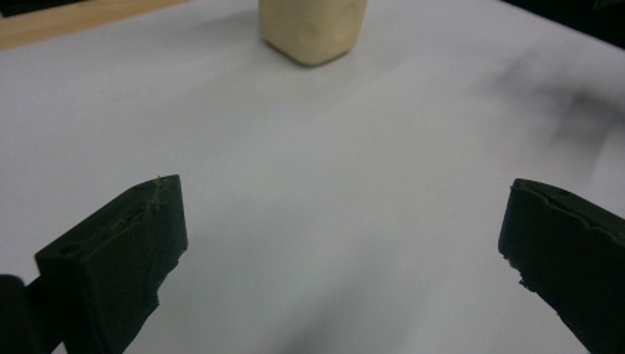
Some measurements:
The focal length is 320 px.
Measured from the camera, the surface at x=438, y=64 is 34.9 centimeters away.
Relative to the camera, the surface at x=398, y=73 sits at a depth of 32.6 centimeters.
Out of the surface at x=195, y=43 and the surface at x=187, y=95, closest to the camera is the surface at x=187, y=95.
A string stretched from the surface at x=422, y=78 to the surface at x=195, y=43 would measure 22.8 centimeters.
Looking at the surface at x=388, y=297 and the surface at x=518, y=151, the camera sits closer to the surface at x=388, y=297.
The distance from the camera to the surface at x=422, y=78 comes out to 32.6 centimeters.
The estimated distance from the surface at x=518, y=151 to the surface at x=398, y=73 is 13.3 centimeters.
